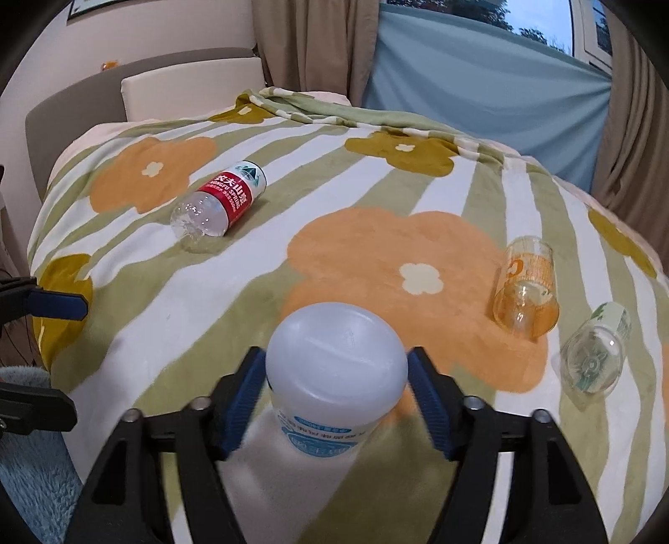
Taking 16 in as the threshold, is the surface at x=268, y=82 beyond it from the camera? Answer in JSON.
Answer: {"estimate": true}
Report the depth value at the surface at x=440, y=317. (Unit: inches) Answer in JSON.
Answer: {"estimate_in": 7.4}
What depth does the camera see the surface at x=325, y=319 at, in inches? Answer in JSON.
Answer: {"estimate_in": 3.8}
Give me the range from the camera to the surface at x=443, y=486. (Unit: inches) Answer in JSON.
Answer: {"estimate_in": 3.9}
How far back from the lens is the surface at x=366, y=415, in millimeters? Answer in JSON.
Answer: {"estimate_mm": 77}
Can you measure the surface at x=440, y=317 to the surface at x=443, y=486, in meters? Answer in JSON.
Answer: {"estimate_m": 0.125}
